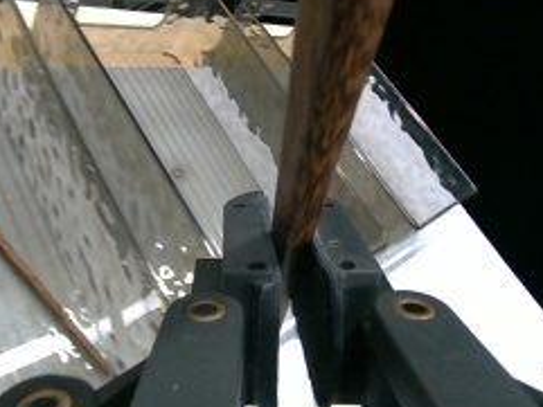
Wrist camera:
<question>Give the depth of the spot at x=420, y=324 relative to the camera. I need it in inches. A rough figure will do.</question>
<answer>3</answer>
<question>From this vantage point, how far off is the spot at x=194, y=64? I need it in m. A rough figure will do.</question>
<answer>0.45</answer>
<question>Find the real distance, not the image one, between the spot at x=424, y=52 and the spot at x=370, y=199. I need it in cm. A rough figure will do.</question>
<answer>74</answer>
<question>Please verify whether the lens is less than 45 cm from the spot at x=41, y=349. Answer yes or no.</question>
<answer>yes</answer>
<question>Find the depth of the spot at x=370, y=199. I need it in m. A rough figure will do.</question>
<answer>0.40</answer>
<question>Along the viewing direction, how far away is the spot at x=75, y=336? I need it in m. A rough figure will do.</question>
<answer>0.26</answer>
